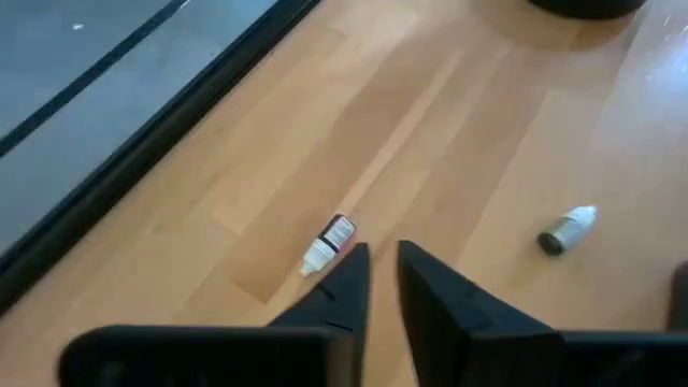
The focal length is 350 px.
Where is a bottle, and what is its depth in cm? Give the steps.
Position in the image: (338, 231)
Endpoints: (303, 274), (347, 220)
Apparent size = sqrt((347 - 303)^2 + (274 - 220)^2) = 70 px
Actual size: about 5.1 cm
Depth = focal length * actual size / apparent size = 350 * 5.1 / 70 = 25.5 cm
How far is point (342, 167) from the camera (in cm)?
29.0
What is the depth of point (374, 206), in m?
0.275
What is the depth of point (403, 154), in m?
0.295
